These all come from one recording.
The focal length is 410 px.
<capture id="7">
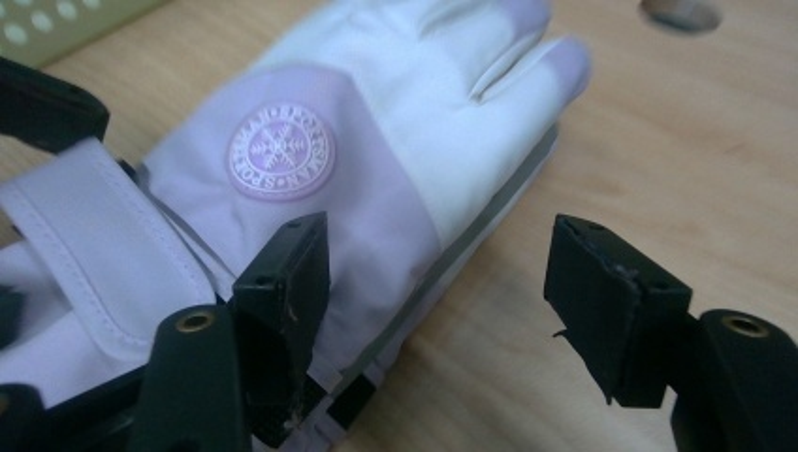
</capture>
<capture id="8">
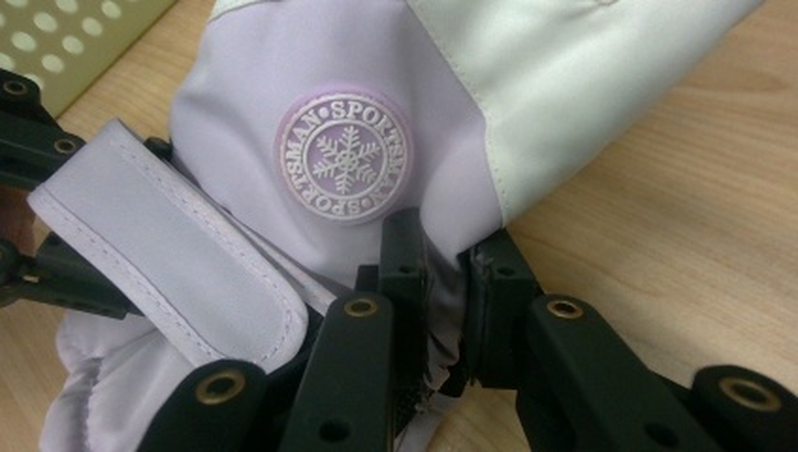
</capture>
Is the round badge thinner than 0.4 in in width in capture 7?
No.
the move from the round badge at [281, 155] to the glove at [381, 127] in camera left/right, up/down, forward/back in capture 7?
0.8 in to the right / 0.4 in up / 0.5 in forward.
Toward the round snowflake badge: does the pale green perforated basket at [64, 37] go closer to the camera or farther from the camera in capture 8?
Closer.
